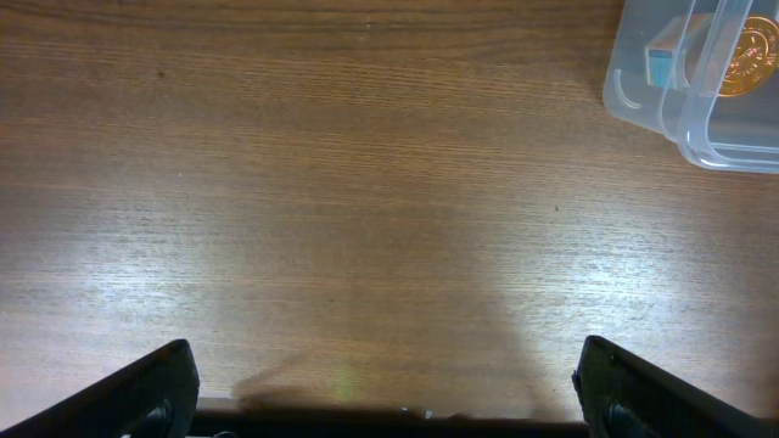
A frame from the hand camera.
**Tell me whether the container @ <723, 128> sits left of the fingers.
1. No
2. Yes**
1.

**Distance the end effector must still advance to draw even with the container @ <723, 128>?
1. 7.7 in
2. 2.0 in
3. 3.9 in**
1.

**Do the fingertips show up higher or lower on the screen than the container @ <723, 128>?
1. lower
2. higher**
1.

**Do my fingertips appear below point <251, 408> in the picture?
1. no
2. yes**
1.

